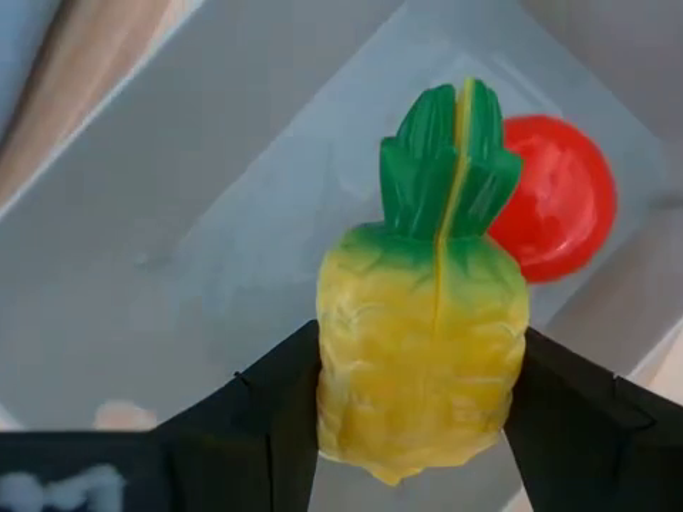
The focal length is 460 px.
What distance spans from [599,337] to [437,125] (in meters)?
0.12

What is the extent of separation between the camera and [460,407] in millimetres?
80

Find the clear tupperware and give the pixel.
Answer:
(120, 243)

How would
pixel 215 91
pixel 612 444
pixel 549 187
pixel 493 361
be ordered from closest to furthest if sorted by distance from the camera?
pixel 612 444 < pixel 493 361 < pixel 549 187 < pixel 215 91

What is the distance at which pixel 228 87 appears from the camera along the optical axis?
15.3cm

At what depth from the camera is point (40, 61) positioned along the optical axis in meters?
0.17

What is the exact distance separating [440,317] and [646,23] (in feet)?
0.46

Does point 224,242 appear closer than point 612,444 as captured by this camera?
No

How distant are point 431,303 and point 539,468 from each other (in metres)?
0.04

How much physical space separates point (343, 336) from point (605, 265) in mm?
120

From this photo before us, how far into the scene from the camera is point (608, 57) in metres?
0.15

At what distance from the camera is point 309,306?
0.17 meters

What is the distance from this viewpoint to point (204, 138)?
0.15 m

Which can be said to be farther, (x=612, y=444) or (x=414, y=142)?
(x=414, y=142)

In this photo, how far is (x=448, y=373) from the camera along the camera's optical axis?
0.08m

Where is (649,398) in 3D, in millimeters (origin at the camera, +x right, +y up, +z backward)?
(45, -21, -64)

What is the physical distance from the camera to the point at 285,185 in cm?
16.3

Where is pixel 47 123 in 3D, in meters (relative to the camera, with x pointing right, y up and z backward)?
(-0.105, 0.048, -0.171)
